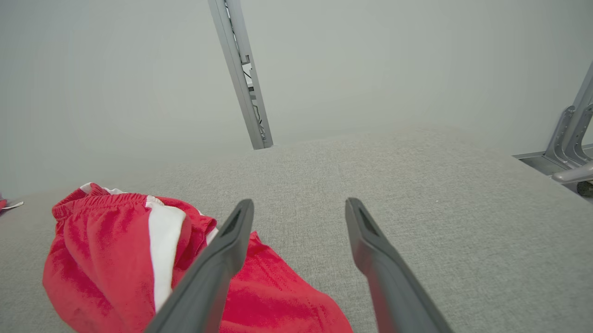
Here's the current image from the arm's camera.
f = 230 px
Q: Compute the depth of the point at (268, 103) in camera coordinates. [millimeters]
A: It's 662 mm away.
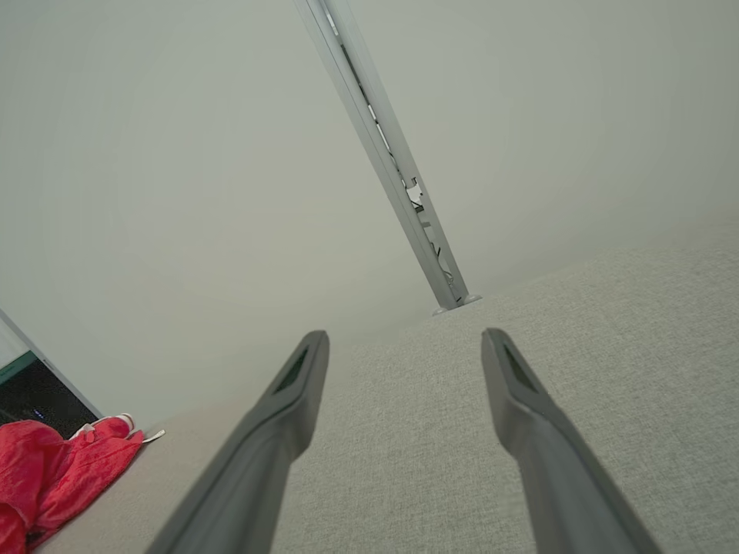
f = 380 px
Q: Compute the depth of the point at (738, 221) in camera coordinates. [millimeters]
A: It's 360 mm away.
